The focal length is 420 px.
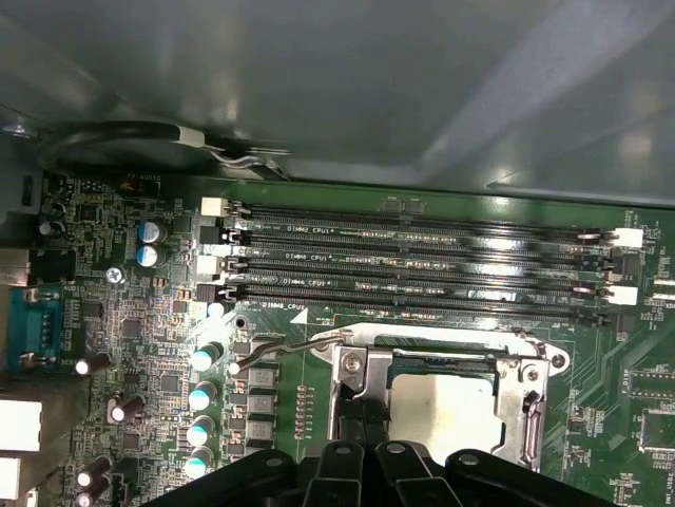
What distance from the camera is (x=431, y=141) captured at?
106 mm

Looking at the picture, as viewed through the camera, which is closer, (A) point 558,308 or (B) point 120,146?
(B) point 120,146

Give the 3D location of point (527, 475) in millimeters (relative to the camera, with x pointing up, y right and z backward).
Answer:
(-51, 45, -97)

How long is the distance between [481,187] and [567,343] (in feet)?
0.240

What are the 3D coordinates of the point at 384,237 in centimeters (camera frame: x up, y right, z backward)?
(0.8, 1.8, -16.3)

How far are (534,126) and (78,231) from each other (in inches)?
6.47

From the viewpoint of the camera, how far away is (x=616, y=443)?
0.168 metres

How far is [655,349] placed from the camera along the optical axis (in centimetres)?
16.7

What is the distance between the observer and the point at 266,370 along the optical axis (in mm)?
159

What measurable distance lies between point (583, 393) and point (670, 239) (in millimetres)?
71

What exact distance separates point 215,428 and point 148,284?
0.063m

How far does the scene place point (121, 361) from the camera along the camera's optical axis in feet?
0.543

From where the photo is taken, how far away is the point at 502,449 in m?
0.160

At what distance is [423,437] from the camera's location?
16.0 centimetres

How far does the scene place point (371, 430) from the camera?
0.137 meters

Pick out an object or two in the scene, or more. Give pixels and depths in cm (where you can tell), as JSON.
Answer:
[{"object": "wire lever", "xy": [275, 350]}, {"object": "cpu", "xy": [443, 406], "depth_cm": 15.9}]

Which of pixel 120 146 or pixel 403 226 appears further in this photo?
pixel 403 226
